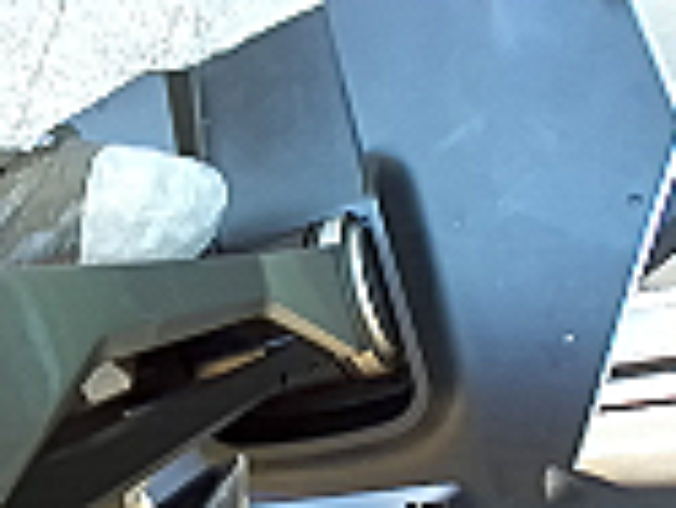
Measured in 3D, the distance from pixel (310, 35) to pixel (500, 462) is 43.2 centimeters.
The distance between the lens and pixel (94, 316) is 14.5 centimeters.
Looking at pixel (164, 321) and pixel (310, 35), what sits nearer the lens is pixel (164, 321).
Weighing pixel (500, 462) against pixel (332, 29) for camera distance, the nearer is pixel (500, 462).
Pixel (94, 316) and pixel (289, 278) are 13.8 centimeters apart.
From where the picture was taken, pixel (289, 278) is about 27.5 centimeters away.
